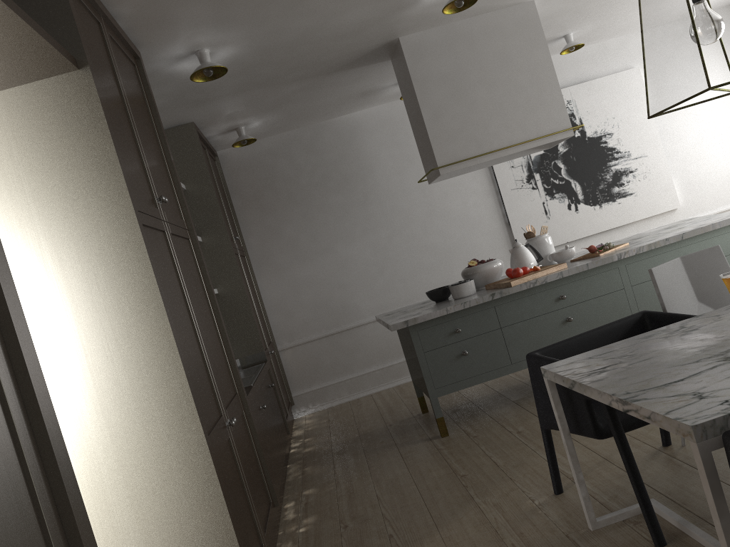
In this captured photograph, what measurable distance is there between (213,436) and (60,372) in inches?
21.5

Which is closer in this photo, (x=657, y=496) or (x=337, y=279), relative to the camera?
(x=657, y=496)

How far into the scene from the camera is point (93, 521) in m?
1.96

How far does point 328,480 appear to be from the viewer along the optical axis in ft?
11.5

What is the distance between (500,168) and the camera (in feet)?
18.2

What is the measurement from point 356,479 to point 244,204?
2813 mm

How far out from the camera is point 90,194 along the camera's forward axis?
1.96 m

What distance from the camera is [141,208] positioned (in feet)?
7.12

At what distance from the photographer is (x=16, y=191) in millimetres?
1947

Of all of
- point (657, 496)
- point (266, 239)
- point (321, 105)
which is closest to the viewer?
point (657, 496)

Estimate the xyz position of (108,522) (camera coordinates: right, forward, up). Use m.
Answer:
(-0.80, 1.96, -0.77)

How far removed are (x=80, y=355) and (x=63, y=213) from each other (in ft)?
1.46

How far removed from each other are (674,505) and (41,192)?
7.58 feet

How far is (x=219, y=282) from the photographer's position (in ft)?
14.3

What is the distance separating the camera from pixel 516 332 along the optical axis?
3.69 m

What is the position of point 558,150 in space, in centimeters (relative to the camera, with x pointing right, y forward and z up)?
(171, 559, 109)

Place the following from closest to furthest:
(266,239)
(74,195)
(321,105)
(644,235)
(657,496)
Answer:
1. (74,195)
2. (657,496)
3. (644,235)
4. (321,105)
5. (266,239)

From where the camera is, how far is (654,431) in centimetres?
283

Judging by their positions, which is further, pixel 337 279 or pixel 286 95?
pixel 337 279

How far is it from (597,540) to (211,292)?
1912 mm

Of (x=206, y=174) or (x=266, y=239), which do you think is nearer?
(x=206, y=174)

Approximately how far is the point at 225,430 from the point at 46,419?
146cm

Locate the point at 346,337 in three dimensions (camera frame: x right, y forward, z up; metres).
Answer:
(-0.16, 5.47, -0.55)
